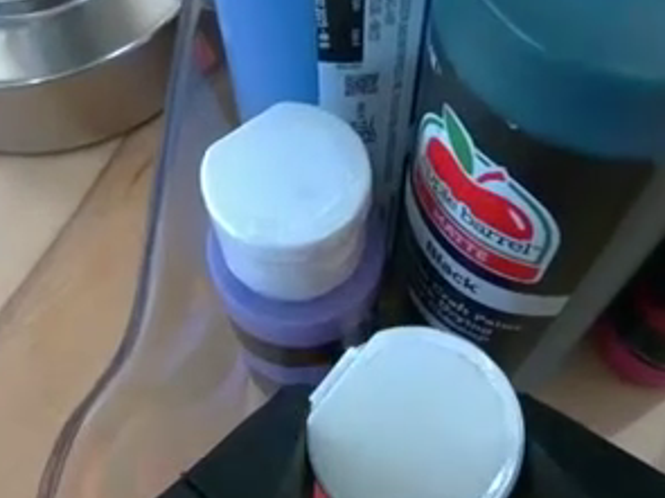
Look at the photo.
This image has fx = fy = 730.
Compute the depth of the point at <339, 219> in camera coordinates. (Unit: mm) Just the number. 114
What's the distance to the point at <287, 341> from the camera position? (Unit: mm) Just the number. 140
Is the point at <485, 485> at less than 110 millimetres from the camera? Yes.
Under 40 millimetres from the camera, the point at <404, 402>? No.
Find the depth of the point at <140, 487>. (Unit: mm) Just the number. 194
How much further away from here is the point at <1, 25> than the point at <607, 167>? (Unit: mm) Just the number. 126
